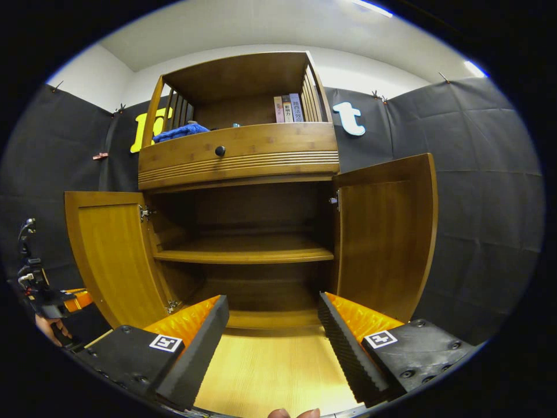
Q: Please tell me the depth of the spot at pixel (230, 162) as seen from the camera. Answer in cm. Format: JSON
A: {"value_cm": 43.2}
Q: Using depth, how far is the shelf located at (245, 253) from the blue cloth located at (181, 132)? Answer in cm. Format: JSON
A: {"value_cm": 45.7}
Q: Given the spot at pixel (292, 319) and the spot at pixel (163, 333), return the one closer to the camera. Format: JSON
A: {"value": "spot at pixel (163, 333)"}
